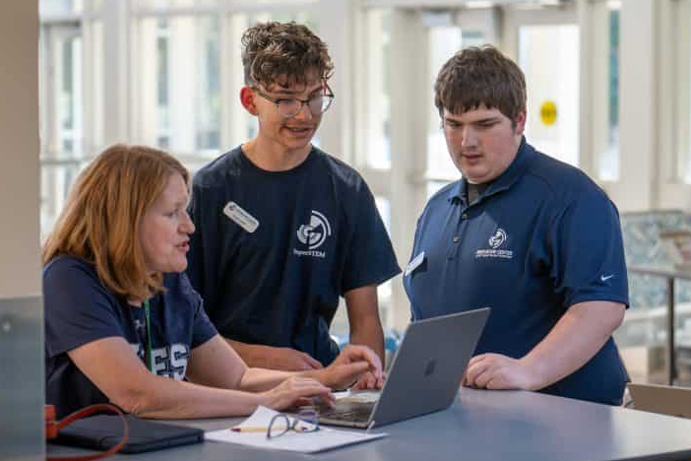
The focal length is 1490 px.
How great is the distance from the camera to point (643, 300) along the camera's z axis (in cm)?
955

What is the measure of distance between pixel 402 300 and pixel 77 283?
371 inches

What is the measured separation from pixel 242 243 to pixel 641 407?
142cm

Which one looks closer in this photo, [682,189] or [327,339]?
[327,339]

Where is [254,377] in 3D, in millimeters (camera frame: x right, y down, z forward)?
(-203, 328, 3328)

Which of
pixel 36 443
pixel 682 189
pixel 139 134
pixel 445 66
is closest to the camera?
pixel 36 443

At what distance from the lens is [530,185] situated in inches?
136

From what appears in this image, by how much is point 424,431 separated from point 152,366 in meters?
0.61

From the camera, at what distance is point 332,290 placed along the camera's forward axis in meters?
3.76

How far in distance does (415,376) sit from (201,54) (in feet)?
40.8

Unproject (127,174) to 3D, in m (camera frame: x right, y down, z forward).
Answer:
(-0.43, -0.11, 2.94)

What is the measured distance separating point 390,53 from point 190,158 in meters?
3.47

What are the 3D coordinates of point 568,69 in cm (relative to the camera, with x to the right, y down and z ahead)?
(166, -119, 1105)

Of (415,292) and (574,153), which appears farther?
(574,153)

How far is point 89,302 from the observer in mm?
2858

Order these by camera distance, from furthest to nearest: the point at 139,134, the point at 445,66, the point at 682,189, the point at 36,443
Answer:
the point at 139,134 → the point at 682,189 → the point at 445,66 → the point at 36,443

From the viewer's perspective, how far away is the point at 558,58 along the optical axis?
1111 cm

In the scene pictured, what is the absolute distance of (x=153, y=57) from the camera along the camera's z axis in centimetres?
1568

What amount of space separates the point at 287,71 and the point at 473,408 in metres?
0.96

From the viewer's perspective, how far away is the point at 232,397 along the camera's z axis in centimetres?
295

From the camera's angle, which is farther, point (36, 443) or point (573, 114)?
point (573, 114)

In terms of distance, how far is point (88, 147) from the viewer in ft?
55.5

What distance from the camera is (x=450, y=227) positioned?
3.55m
